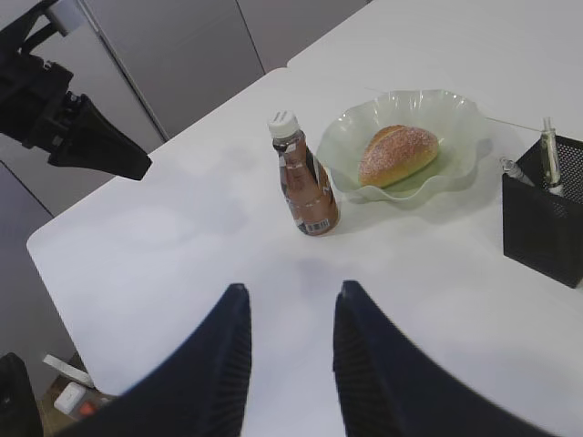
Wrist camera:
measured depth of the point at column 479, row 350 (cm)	40
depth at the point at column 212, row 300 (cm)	55
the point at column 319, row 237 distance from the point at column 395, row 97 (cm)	25
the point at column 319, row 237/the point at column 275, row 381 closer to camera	point at column 275, row 381
